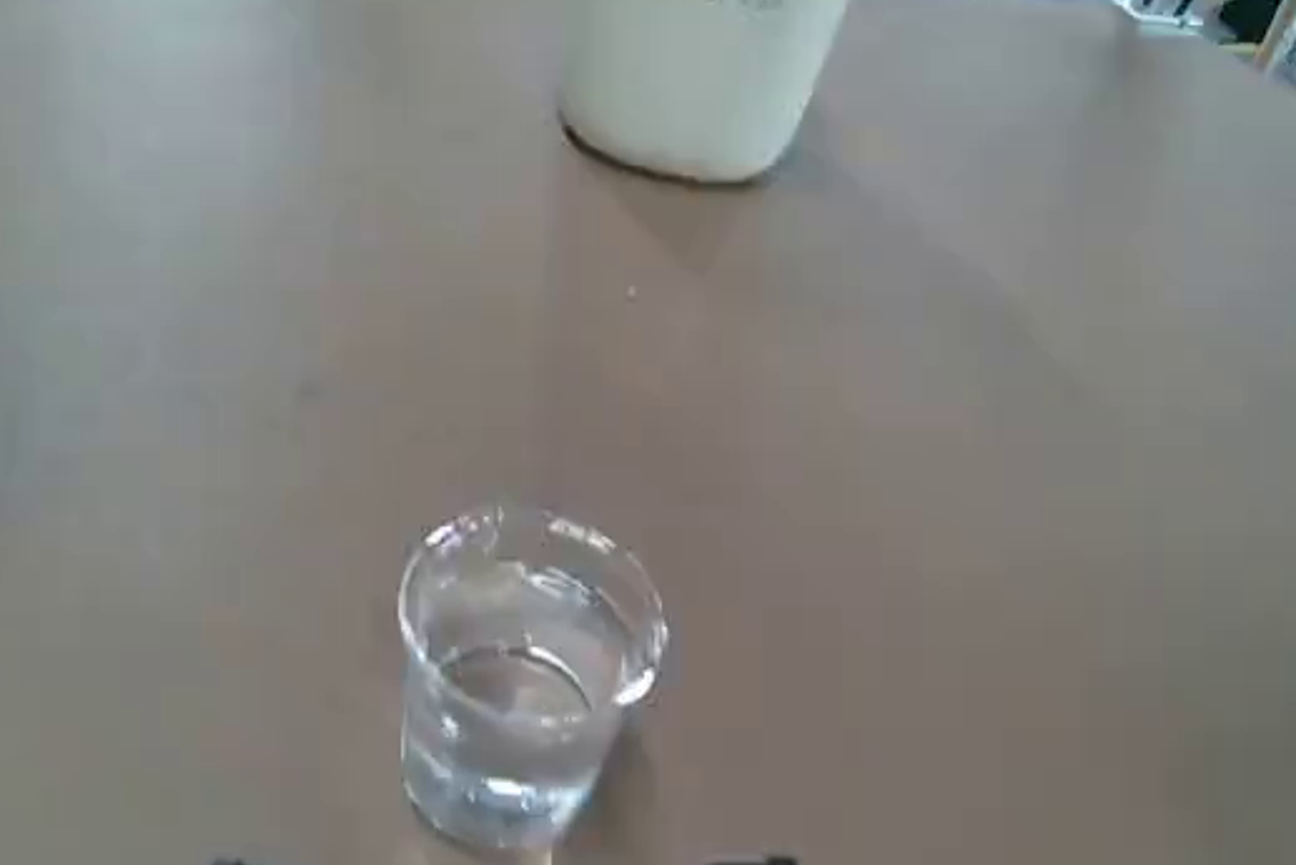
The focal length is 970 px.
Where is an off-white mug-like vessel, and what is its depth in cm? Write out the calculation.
Position in the image: (708, 51)
Edges: (562, 75), (818, 75)
Size in the image = 818 - 562 = 256 px
Physical size ≈ 12.2 cm
Depth = focal length × physical size / size in the image = 970 × 12.2 / 256 = 46.2 cm
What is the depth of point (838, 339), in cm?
42.5
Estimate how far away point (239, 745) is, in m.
0.257
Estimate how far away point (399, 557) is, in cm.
30.6
